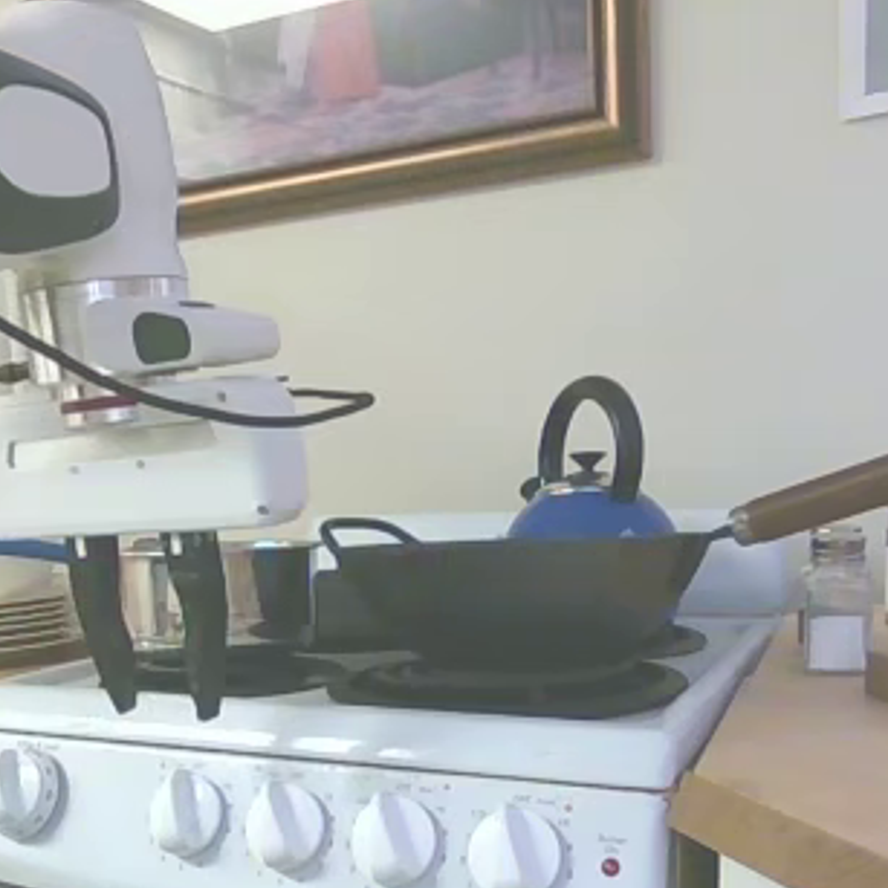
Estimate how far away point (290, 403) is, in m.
0.560
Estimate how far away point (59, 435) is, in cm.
60.6
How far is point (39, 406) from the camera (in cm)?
60.6
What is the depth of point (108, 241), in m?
0.542
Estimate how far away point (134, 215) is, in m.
0.551
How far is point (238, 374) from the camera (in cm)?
54.1
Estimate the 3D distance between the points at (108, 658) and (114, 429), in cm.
12.5
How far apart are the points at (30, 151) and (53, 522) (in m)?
0.202
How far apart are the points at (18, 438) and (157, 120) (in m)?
0.180
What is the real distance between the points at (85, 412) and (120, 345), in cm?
4.4
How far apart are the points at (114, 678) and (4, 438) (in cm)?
14.4
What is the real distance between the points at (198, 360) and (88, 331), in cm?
6.1
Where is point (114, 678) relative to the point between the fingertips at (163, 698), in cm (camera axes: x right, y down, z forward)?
-2.7, -1.1, 0.3
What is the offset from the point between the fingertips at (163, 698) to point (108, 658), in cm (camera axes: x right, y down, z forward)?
-3.0, -2.2, 0.1
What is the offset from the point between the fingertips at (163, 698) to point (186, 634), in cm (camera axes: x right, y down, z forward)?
1.6, -3.6, -3.2
